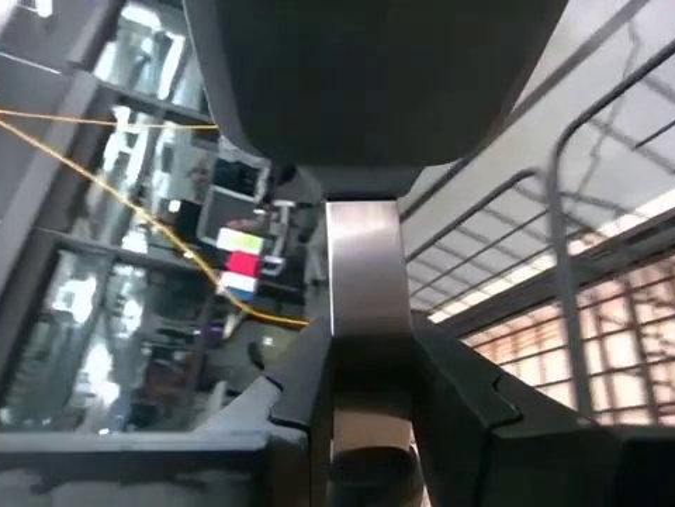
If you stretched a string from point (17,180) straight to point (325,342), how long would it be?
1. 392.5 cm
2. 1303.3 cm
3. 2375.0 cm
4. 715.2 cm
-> 1
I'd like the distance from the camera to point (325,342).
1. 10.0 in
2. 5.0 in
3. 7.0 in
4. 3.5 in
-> 4
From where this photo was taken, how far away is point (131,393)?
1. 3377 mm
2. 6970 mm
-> 1
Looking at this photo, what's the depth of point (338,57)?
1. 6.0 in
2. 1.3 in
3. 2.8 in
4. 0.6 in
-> 3
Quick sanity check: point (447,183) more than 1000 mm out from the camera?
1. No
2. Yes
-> 2
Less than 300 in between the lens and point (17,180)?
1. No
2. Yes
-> 2
